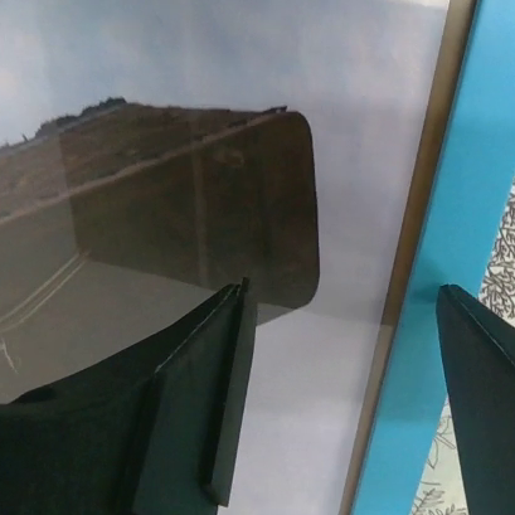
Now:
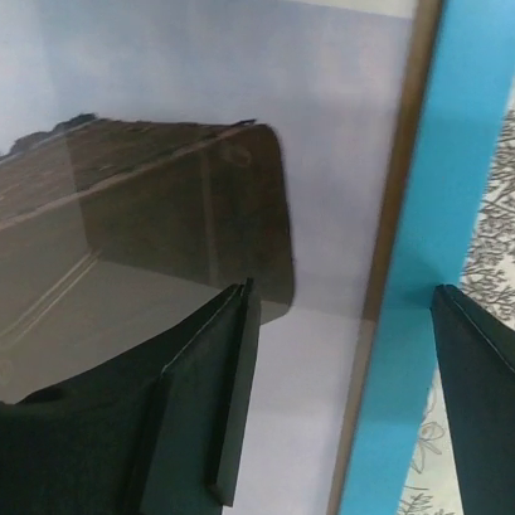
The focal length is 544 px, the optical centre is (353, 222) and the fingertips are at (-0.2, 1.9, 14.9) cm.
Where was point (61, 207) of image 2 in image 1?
[84, 192]
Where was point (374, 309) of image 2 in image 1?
[396, 304]
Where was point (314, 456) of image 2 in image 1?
[329, 453]
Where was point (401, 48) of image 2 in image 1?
[434, 39]
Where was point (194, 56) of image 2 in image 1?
[226, 41]
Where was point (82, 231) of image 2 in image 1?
[106, 216]
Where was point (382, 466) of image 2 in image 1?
[397, 462]
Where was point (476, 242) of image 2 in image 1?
[499, 235]
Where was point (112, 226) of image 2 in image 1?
[135, 212]
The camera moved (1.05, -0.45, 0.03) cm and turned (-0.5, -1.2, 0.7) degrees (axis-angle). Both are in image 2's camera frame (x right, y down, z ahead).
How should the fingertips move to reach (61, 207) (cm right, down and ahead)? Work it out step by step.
Same point in image 1: (84, 192)
Lens distortion: small
With the camera's turn undone = (84, 192) rotated by (0.5, 1.2, -0.7) degrees = (98, 191)
Shift in x = 98 - 61 = 37 px
Pixels from centre = 98 - 353 = -255 px
Depth = (focal length × move right - pixels from centre × move ahead) / shift = (544 × 1.05 - (-255) × 0.03) / 37 = (571.2 - (-7.65)) / 37 = 578.85 / 37 = 15.6 cm
Right of the camera = (x - centre x) × depth / focal length = (61 - 353) × 15.6 / 544 = -8.4 cm
Down from the camera = (y - centre y) × depth / focal length = (207 - 222) × 15.6 / 544 = -0.4 cm
From the fingertips = (right, down, depth) - fingertips = (-8.4, -0.4, 15.6) - (-0.2, 1.9, 14.9) = (-8.2, -2.3, 0.7) cm
Between the fingers? no
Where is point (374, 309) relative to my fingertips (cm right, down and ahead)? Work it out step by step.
Same point in image 1: (396, 304)
Lens distortion: small
With the camera's turn undone = (396, 304) rotated by (0.5, 1.2, -0.7) degrees = (408, 299)
Shift in x = 408 - 374 = 34 px
Pixels from centre = 408 - 353 = 55 px
Depth = (focal length × move right - pixels from centre × move ahead) / shift = (544 × 1.05 - 55 × 0.03) / 34 = (571.2 - 1.65) / 34 = 569.55 / 34 = 16.8 cm
Right of the camera = (x - centre x) × depth / focal length = (374 - 353) × 16.8 / 544 = 0.6 cm
Down from the camera = (y - centre y) × depth / focal length = (309 - 222) × 16.8 / 544 = 2.7 cm
From the fingertips = (right, down, depth) - fingertips = (0.6, 2.7, 16.8) - (-0.2, 1.9, 14.9) = (0.8, 0.8, 1.9) cm
Between the fingers? no
